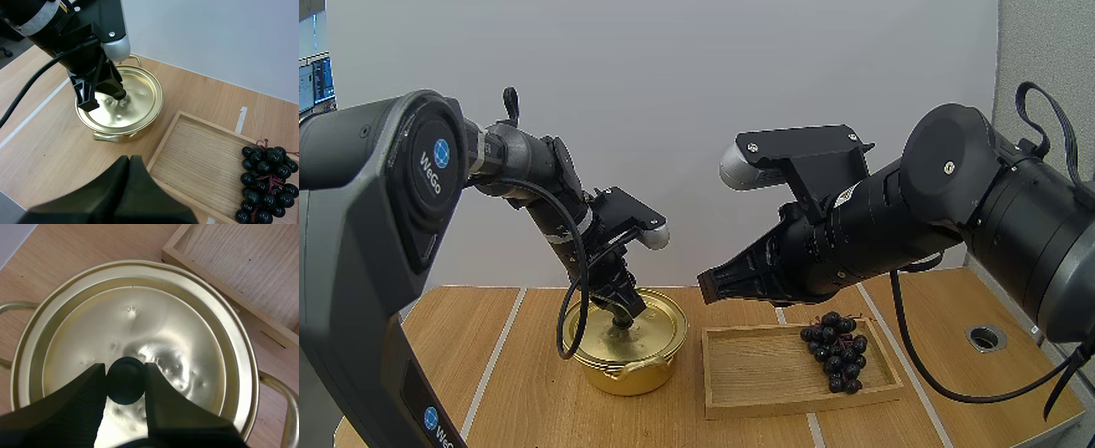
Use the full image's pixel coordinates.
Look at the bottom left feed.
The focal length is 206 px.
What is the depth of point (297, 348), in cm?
20.7
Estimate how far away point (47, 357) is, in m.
0.155
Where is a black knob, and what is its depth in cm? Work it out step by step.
Position in the image: (125, 379)
Edges: (125, 357), (125, 404)
Span in the image = 404 − 357 = 47 px
Actual span ≈ 2.9 cm
Depth = focal length × actual span ÷ span in the image = 206 × 2.9 ÷ 47 = 12.7 cm
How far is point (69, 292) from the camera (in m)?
0.153
